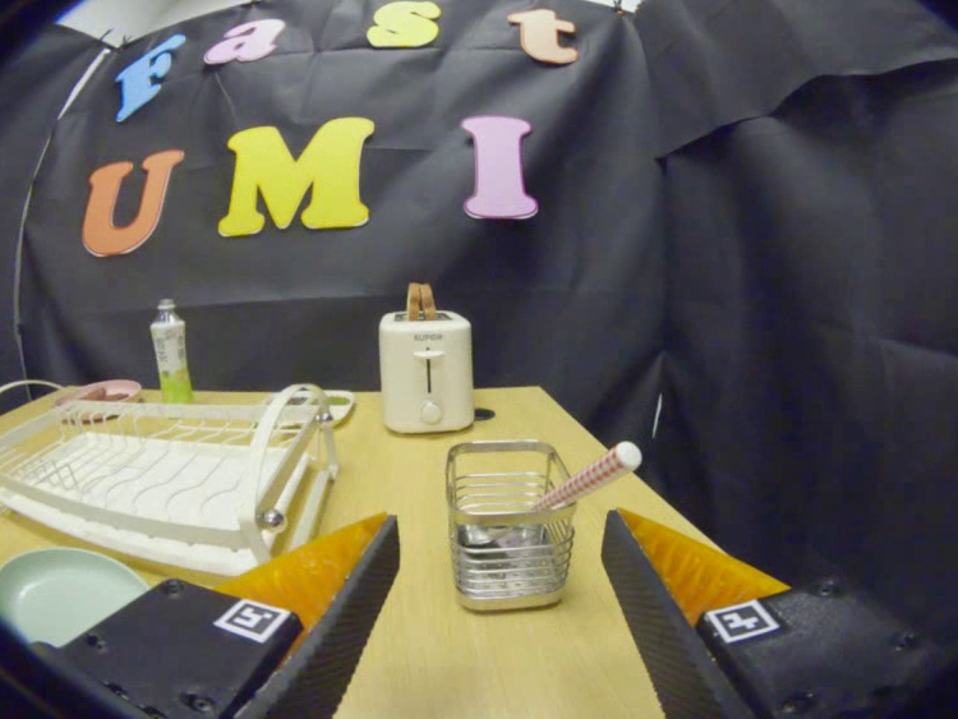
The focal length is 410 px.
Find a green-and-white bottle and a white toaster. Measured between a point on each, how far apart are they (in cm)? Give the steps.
Green-and-white bottle: at (169, 353), depth ≈ 50.5 cm
White toaster: at (427, 370), depth ≈ 52.4 cm
Gap in the image plane ≈ 45.6 cm
Depth gap = 52.4 − 50.5 = 1.9 cm
Distance = √(gap in the image plane² + depth gap²) = √(45.6² + 1.9²) = 45.6 cm
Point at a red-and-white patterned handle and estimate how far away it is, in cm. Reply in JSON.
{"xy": [588, 478], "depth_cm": 18.8}
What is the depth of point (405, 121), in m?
0.75
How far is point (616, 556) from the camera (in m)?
0.12
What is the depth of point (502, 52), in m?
0.75
